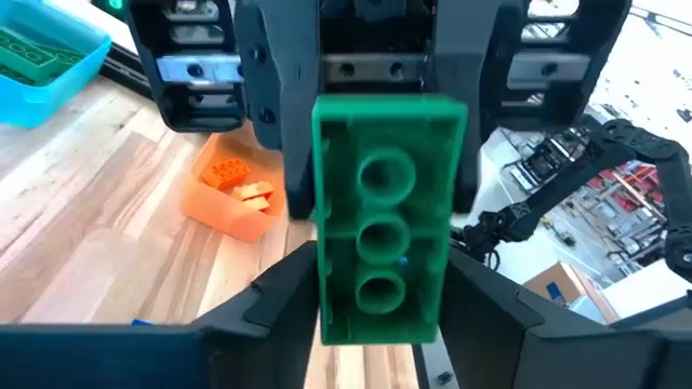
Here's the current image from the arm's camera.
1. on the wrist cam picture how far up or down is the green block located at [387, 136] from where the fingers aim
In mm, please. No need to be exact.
41 up
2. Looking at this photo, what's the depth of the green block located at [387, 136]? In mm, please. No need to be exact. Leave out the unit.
83
